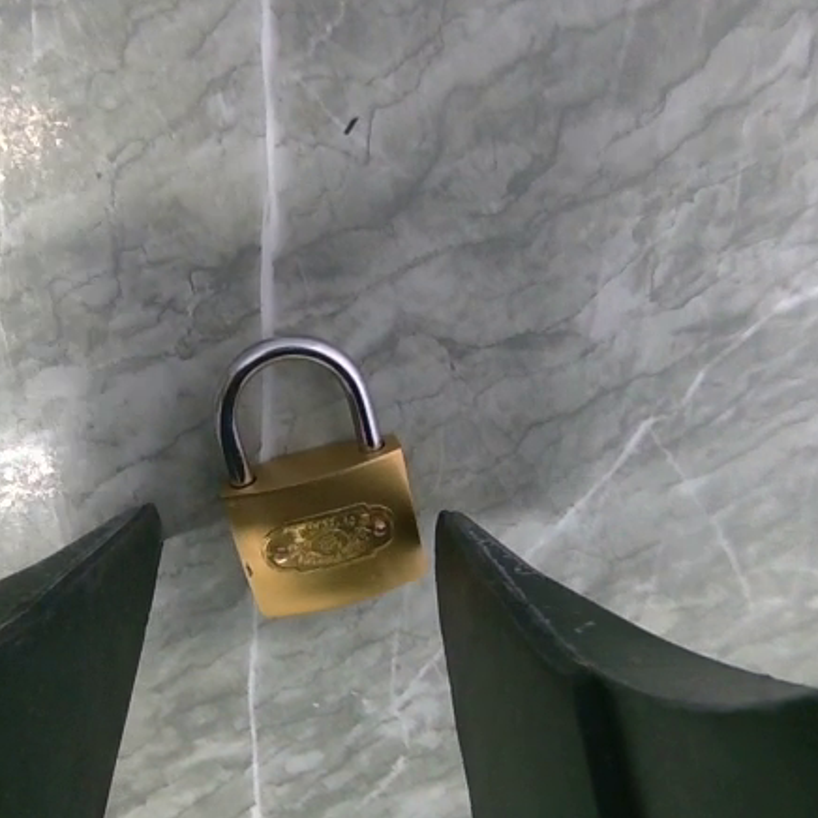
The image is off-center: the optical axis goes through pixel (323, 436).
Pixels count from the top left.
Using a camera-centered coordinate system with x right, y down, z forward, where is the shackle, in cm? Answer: (-1.0, -1.6, 14.0)
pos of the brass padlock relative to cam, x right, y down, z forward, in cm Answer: (0.0, 1.7, 14.5)
